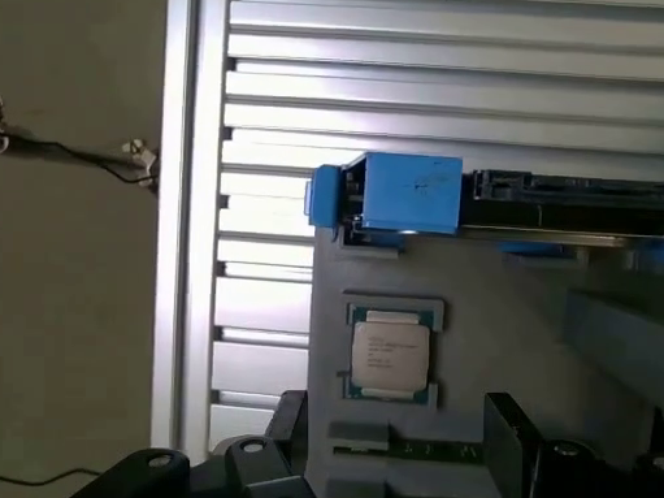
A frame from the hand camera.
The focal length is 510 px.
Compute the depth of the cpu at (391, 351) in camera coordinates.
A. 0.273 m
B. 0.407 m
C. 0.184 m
A
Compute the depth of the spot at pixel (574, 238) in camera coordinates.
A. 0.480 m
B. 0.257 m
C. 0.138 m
C
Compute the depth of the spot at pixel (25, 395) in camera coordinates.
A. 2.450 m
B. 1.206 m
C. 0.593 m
B
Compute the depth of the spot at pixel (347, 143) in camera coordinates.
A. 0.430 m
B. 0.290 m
B
